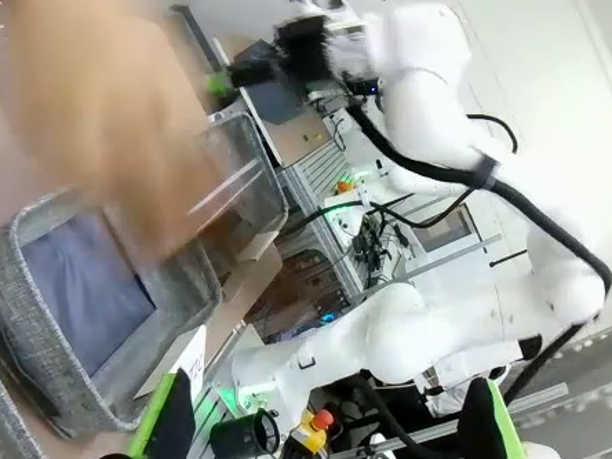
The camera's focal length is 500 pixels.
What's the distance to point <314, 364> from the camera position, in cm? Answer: 92.5 cm.
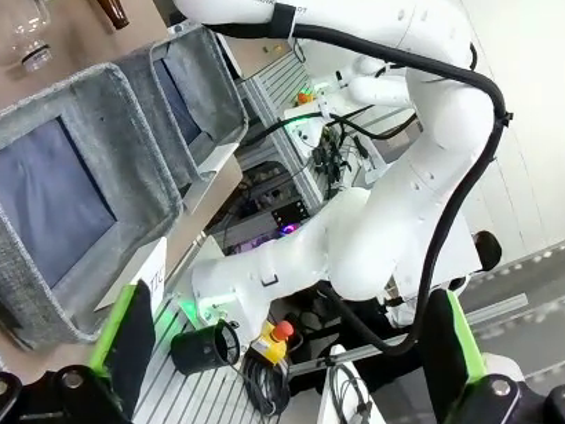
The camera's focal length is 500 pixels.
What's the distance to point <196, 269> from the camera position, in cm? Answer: 100.1 cm.
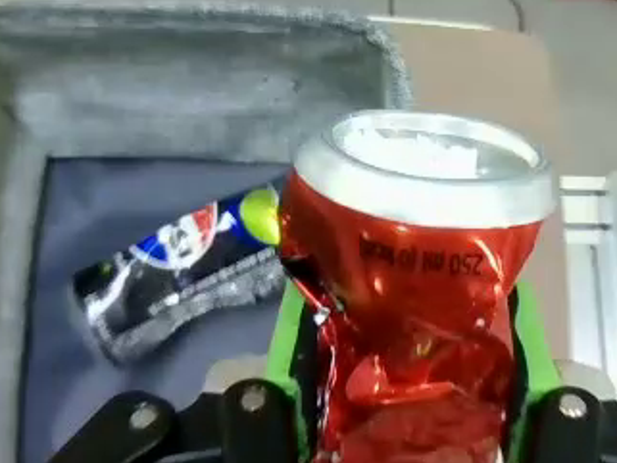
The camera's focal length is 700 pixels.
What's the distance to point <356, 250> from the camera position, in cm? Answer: 12.2 cm.
